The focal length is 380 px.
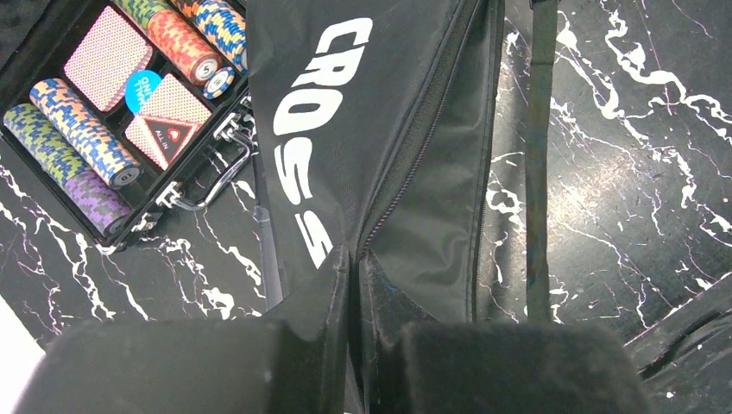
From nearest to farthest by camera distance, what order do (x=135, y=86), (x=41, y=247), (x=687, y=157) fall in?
(x=687, y=157), (x=135, y=86), (x=41, y=247)

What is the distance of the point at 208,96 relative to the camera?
0.374 m

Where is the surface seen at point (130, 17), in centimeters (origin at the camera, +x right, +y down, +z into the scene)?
(-23.3, -19.8, 37.8)

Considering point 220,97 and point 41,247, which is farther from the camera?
point 41,247

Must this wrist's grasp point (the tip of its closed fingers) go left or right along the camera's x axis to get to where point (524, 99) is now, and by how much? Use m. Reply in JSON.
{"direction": "right", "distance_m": 0.159}

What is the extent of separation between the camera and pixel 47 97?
392mm

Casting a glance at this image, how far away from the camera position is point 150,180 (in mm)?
410

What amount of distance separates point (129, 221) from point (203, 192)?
79 mm

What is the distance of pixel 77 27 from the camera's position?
15.62 inches

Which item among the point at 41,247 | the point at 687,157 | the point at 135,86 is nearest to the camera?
the point at 687,157

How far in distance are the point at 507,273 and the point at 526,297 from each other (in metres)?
0.028

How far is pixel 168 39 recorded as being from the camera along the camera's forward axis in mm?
363

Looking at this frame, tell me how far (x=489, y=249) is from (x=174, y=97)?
13.94 inches

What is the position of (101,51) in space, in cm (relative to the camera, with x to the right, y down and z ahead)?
(-27.9, -17.3, 40.1)

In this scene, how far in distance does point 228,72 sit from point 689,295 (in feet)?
1.591

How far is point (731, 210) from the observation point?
327 mm

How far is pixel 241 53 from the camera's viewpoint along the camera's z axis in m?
0.355

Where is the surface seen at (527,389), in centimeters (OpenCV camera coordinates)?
(1.3, 1.4, 3.0)

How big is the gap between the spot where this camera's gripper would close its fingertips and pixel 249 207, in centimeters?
28.4

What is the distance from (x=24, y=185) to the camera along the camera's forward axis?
0.459 meters

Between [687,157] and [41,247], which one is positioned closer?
[687,157]

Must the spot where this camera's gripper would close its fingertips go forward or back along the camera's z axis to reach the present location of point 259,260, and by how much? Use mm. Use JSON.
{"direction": "forward", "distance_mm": 260}

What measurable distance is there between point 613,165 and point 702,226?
9.3cm

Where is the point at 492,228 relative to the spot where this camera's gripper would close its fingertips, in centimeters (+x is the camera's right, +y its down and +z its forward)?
(13.2, -0.1, 21.4)

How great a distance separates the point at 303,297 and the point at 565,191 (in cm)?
33.5

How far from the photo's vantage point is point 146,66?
400 mm

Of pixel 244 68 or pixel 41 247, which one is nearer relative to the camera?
pixel 244 68
